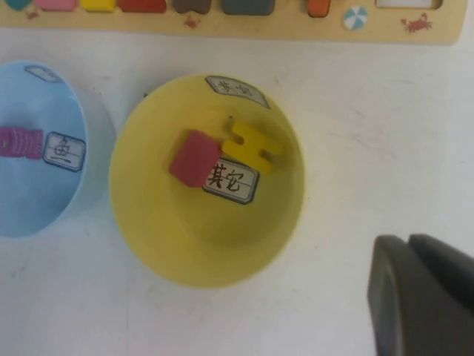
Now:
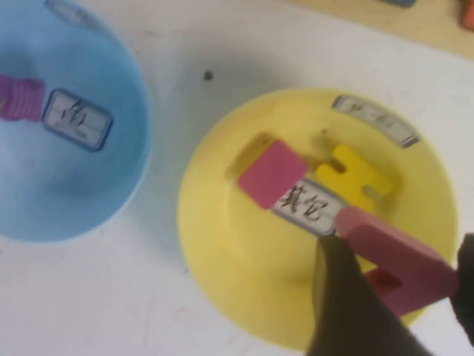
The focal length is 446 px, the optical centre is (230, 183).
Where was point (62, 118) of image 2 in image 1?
[55, 152]
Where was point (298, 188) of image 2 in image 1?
[219, 166]
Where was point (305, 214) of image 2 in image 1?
[228, 187]
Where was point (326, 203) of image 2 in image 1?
[241, 174]
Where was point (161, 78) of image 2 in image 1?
[116, 109]
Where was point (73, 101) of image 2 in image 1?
[60, 138]
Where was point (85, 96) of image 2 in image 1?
[66, 133]
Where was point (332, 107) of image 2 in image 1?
[215, 91]
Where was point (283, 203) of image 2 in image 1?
[210, 182]
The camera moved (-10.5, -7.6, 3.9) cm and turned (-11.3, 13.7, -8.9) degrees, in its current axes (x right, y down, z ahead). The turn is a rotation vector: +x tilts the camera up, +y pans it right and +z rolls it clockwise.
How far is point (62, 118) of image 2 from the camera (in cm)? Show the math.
Same point in image 1: (55, 152)
Lens distortion: small
Without the rotation = (55, 152) rotated by (11.3, -13.7, 8.9) degrees = (-79, 8)
Parallax in x = -79 - 62 = -141 px
Pixels from centre = -79 - 230 = -309 px
Depth = (focal length × move right - pixels from centre × move ahead) / parallax = (446 × (-10.5) - (-309) × 3.9) / (-141) = (-4683 - (-1205.1)) / (-141) = -3477.9 / (-141) = 24.7 cm
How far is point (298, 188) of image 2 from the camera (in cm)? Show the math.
Same point in image 1: (219, 166)
Lens distortion: small
Without the rotation = (219, 166) rotated by (11.3, -13.7, 8.9) degrees = (118, 63)
Parallax in x = 118 - 298 = -180 px
Pixels from centre = 118 - 230 = -112 px
Depth = (focal length × move right - pixels from centre × move ahead) / parallax = (446 × (-10.5) - (-112) × 3.9) / (-180) = (-4683 - (-436.8)) / (-180) = -4246.2 / (-180) = 23.6 cm
